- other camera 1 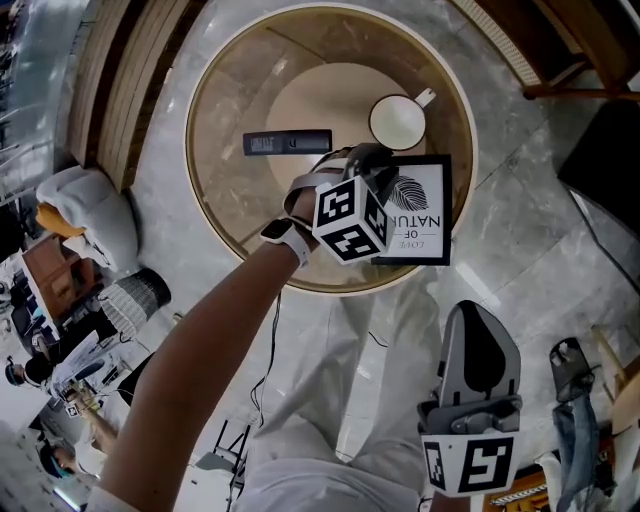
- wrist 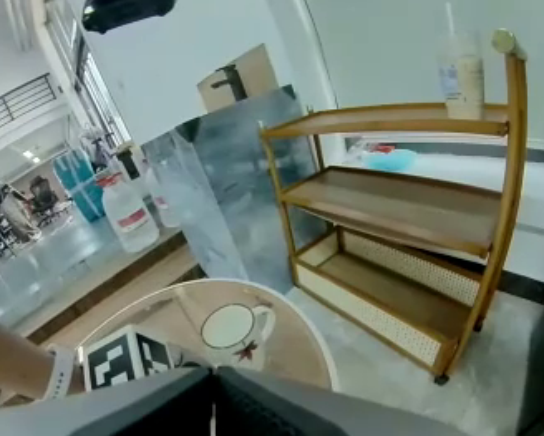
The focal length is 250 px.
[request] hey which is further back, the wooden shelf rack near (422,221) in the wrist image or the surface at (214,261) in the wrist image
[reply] the surface at (214,261) in the wrist image
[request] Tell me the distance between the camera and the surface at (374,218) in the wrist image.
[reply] 606 mm
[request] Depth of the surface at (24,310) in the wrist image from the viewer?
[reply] 1118 mm
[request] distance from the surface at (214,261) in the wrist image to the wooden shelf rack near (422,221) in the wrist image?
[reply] 830 mm
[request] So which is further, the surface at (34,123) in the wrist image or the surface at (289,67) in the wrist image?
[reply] the surface at (34,123) in the wrist image
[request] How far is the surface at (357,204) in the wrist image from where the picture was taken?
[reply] 687 mm
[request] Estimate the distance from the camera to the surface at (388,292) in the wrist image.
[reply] 880 mm
